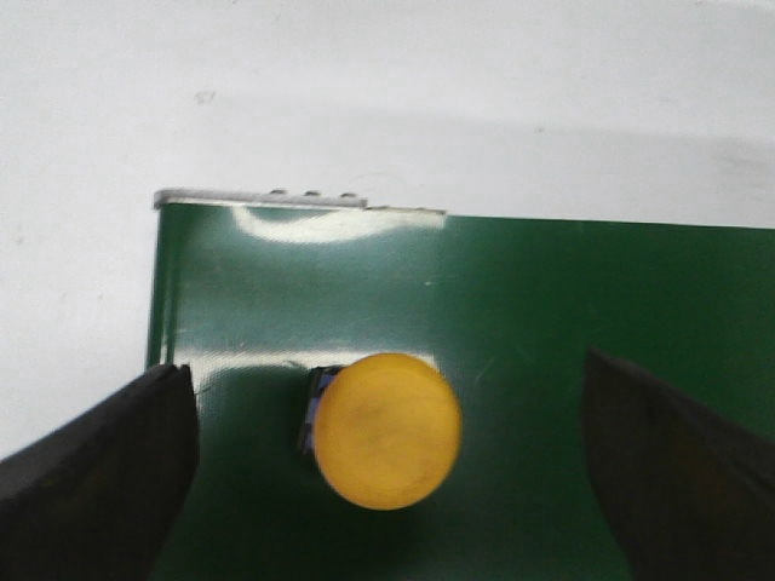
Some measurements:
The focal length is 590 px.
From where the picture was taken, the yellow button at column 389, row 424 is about six inches away.
